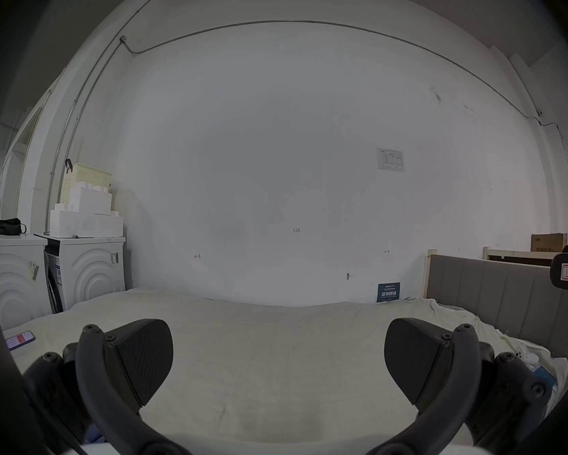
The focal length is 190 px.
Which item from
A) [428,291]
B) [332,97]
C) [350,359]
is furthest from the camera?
[332,97]

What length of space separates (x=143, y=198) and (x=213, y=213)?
64.0cm

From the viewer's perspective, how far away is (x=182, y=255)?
1.200 metres

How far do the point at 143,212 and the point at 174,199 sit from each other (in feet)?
1.021

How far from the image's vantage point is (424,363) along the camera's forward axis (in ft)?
0.163

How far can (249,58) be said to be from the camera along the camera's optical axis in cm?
125.0

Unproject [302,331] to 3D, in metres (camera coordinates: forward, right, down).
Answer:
(0.762, 0.083, 0.452)

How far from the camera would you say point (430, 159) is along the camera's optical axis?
1.188 m

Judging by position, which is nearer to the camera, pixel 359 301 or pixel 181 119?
pixel 359 301

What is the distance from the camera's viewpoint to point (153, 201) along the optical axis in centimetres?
122.6

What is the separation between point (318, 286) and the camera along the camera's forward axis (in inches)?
46.04

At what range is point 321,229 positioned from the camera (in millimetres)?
1189

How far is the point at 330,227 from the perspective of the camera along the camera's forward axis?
3.900ft

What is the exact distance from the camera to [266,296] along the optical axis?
1.170 meters

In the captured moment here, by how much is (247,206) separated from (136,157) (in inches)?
43.81

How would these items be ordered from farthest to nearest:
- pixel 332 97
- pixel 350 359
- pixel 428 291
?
1. pixel 332 97
2. pixel 428 291
3. pixel 350 359

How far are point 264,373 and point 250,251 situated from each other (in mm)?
789

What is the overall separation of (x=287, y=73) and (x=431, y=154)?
1324 millimetres

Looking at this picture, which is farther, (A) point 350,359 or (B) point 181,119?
(B) point 181,119

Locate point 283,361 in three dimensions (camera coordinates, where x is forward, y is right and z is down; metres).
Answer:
(0.542, 0.001, 0.443)

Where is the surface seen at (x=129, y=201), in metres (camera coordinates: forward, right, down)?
(1.233, -1.255, -0.210)

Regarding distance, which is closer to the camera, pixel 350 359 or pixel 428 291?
pixel 350 359

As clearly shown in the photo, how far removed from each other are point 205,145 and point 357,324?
1450mm
